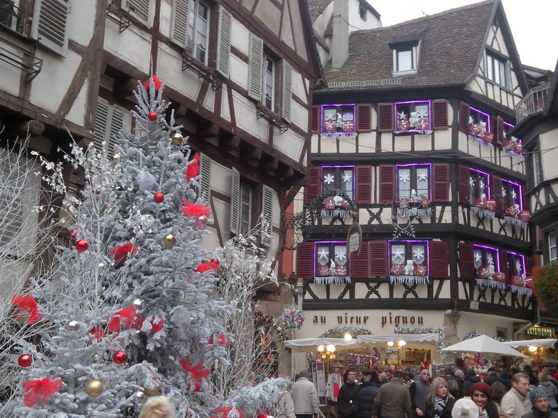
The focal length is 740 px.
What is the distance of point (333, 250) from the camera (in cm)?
2738

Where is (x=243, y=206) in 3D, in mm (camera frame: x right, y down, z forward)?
(-748, -54, 15812)

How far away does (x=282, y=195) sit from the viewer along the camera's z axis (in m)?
17.0

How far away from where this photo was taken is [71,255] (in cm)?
786

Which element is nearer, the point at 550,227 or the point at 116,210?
the point at 116,210

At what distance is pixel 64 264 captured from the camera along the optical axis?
293 inches

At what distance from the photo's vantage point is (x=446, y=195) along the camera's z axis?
2698 centimetres

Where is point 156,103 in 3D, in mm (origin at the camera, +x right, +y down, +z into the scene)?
(-1435, -1229, 8664)

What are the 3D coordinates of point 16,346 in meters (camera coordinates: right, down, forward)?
(-2.63, 1.38, 7.45)

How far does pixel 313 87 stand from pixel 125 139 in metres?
10.4

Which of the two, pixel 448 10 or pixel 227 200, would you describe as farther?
pixel 448 10

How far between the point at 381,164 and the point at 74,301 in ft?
71.0

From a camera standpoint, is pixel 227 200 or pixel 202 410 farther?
pixel 227 200

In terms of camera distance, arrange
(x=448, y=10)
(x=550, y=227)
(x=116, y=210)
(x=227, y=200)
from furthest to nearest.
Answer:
(x=448, y=10)
(x=550, y=227)
(x=227, y=200)
(x=116, y=210)

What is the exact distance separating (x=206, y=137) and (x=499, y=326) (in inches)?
727

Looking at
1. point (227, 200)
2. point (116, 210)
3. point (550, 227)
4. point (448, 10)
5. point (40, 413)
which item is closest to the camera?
point (40, 413)

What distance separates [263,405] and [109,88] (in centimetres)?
563

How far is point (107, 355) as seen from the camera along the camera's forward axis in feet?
23.3

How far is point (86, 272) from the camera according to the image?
7359 mm

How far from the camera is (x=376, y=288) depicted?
2695 cm

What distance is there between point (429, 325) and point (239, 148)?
13820 millimetres

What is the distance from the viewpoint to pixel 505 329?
28844 millimetres

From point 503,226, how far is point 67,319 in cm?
2411
